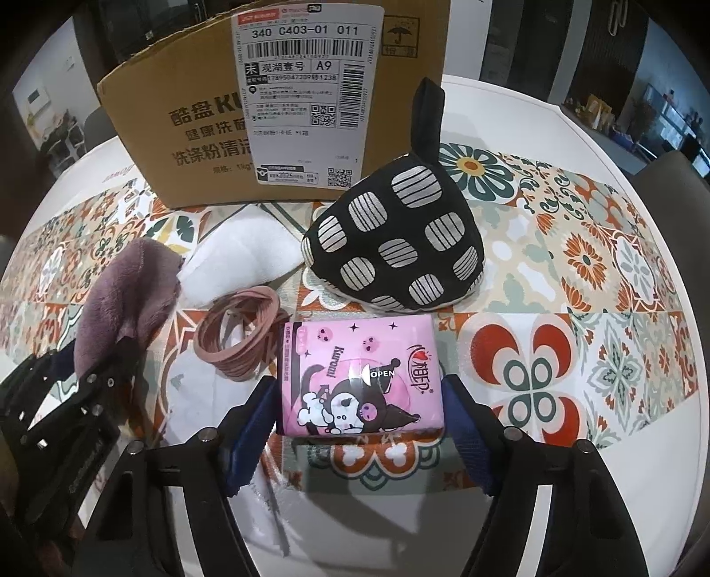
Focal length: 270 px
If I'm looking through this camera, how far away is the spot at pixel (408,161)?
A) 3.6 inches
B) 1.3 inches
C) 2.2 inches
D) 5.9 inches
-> A)
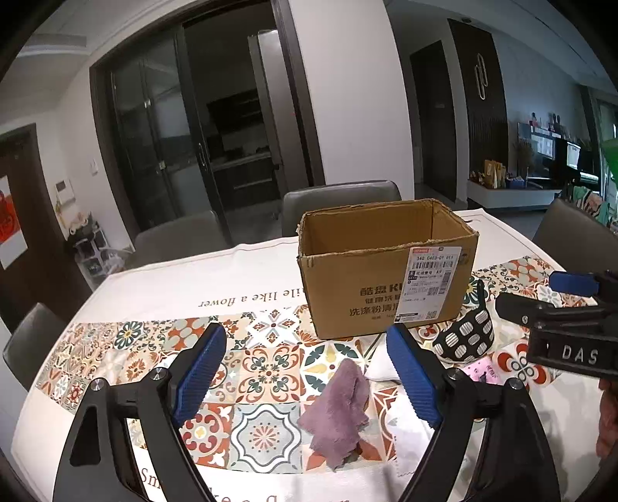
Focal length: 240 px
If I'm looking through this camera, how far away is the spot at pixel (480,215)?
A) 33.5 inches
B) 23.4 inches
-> B)
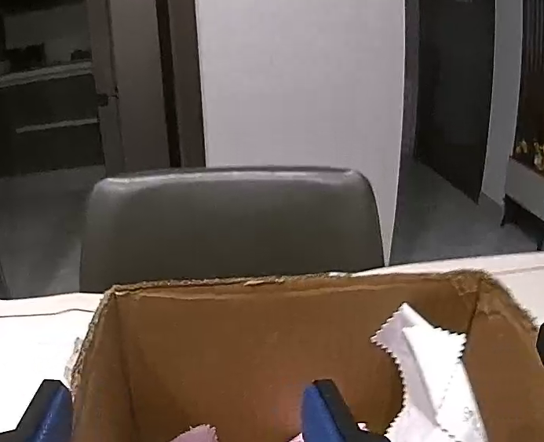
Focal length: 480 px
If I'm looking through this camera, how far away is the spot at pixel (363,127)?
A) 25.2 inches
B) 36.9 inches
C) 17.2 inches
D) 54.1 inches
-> D)
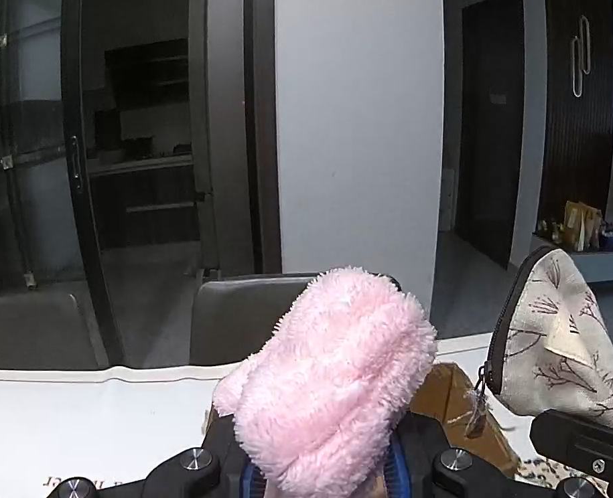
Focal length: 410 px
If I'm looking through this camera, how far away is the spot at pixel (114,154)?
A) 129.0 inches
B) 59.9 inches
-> A)
